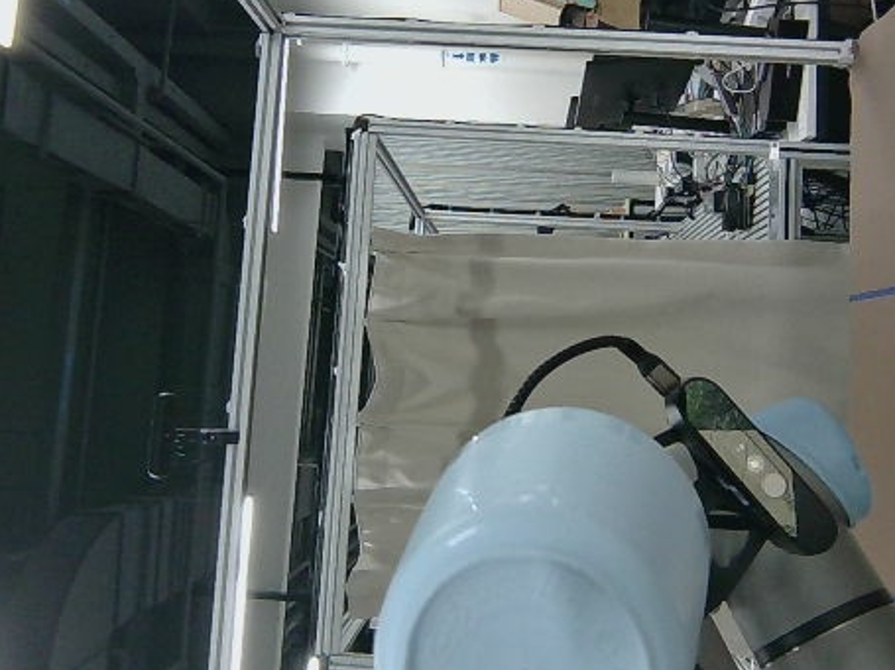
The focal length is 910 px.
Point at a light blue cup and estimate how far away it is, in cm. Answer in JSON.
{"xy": [545, 606], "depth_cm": 29.8}
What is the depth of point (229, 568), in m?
1.340
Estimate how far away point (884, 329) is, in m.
1.251
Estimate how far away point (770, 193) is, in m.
2.050
